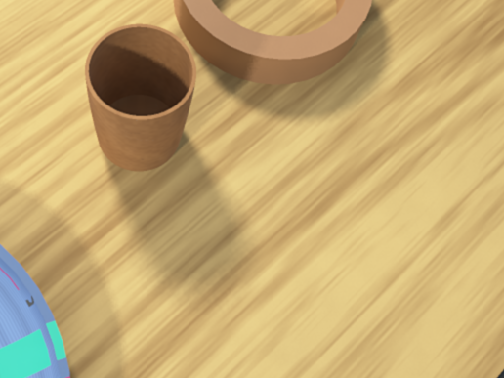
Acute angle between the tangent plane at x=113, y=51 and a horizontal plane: 88°
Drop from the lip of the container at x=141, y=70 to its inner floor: 0.053 m
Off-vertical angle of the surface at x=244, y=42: 90°
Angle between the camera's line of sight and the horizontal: 65°
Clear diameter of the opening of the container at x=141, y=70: 0.044 m
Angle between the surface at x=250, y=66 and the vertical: 0°
